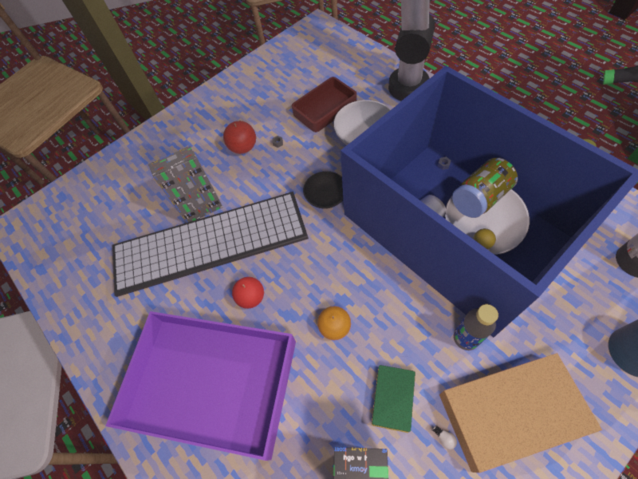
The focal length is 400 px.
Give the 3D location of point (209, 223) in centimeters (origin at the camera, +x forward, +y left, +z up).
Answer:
(92.5, 25.1, 3.6)

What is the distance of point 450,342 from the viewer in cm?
77.0

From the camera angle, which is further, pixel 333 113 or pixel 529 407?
pixel 333 113

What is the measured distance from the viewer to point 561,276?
81.3 cm

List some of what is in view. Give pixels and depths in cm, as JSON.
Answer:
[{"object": "ball", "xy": [485, 238], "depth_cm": 80.2}, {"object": "sponge", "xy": [394, 398], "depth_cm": 70.2}, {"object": "bowl", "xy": [324, 189], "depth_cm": 95.9}, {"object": "keyboard", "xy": [206, 243], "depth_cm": 90.0}]

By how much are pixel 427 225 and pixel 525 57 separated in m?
2.000

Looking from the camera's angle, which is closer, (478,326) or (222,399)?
(478,326)

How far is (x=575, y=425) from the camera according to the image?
64.1 cm

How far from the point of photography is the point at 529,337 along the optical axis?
76.2 centimetres

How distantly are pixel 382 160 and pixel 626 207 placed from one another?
0.541 meters

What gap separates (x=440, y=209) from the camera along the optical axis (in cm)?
83.7

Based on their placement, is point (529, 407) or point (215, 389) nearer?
point (529, 407)

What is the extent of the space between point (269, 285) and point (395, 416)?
0.355m

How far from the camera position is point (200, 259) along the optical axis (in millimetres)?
882

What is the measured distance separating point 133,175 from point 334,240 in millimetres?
555

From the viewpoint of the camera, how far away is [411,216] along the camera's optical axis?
697mm

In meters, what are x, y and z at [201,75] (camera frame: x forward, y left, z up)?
(2.326, 0.678, 0.944)

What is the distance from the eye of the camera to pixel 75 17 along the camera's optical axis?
1.782m
